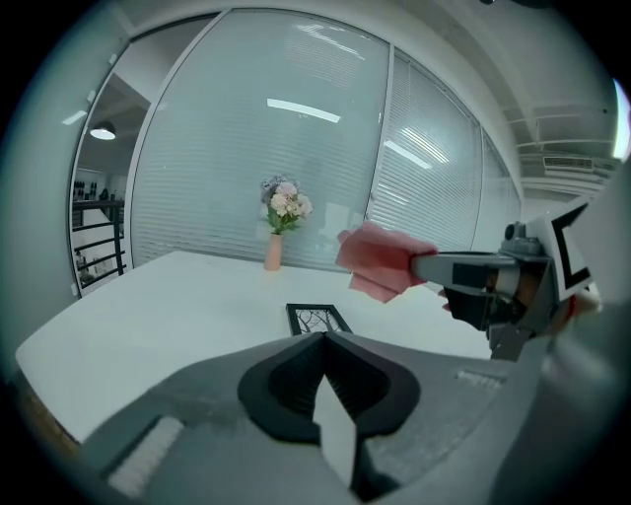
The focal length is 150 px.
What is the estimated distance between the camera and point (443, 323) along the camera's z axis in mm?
344

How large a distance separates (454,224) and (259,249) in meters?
1.171

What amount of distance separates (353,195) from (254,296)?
534 mm

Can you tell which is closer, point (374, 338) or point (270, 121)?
point (374, 338)

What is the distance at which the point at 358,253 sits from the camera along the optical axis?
0.175 metres

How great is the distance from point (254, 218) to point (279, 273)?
0.778 feet

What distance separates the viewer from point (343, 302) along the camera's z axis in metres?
0.392

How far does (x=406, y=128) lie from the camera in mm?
557

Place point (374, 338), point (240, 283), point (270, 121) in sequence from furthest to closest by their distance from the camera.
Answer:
1. point (270, 121)
2. point (240, 283)
3. point (374, 338)

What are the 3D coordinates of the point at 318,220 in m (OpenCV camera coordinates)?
(0.006, -0.137, 0.596)

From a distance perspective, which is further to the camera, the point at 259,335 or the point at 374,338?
the point at 374,338

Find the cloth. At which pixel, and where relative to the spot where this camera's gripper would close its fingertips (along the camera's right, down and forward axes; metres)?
[381,261], offset (0.066, -0.044, 0.054)

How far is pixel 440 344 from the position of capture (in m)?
0.251

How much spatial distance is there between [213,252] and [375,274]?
1.996 feet

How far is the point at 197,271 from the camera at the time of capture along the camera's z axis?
1.179 ft

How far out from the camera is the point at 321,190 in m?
0.569

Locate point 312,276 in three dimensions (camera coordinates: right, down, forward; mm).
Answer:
(-20, 82, 531)

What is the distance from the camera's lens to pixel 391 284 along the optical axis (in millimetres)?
159
